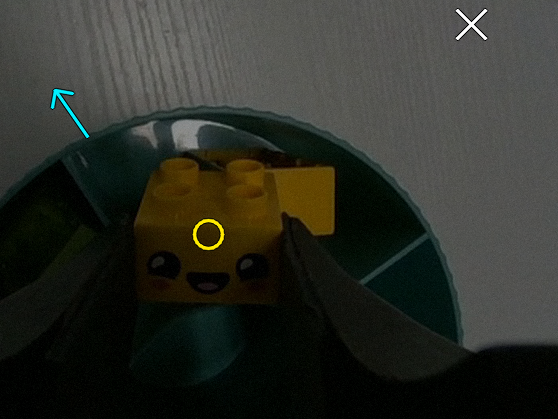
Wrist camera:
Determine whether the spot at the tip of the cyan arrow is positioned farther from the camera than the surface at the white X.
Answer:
no
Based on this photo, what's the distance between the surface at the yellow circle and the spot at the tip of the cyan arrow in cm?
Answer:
13.5 cm
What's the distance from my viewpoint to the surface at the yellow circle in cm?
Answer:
13.2 cm
